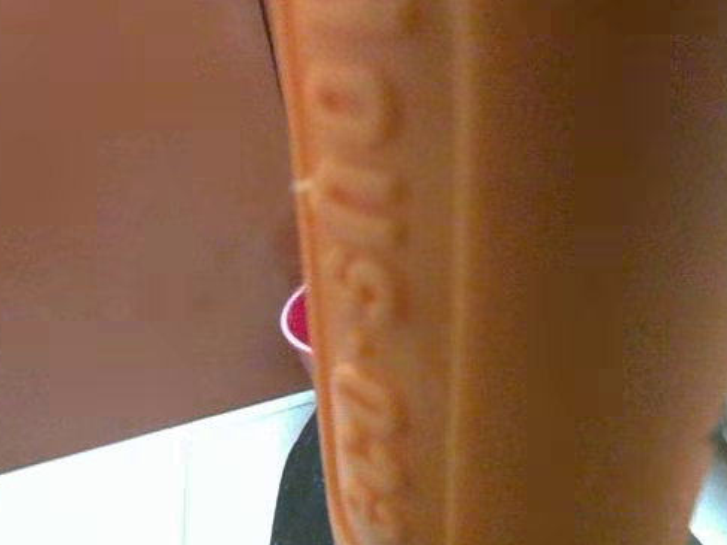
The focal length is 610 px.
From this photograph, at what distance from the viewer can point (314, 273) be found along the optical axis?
2.45 inches

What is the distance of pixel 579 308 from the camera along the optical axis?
0.05 metres

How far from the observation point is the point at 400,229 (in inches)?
2.07

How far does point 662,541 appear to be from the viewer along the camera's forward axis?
0.195 feet

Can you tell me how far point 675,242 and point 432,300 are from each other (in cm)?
2.0

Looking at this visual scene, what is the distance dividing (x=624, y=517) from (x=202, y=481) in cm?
112.1

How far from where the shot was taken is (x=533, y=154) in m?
0.05

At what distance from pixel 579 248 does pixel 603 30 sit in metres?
0.02

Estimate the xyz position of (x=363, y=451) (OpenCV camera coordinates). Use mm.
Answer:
(0, 19, 64)

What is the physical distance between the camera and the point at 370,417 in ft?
0.20

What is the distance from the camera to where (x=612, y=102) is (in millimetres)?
43

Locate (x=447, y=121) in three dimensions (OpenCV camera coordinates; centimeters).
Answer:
(0.6, -1.2, 4.7)

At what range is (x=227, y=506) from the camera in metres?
1.02

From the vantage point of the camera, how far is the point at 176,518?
1021 mm

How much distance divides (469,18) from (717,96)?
0.060ft

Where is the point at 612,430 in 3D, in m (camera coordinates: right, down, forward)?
(0.023, 0.014, 0.054)

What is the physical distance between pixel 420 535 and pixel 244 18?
35.71 inches
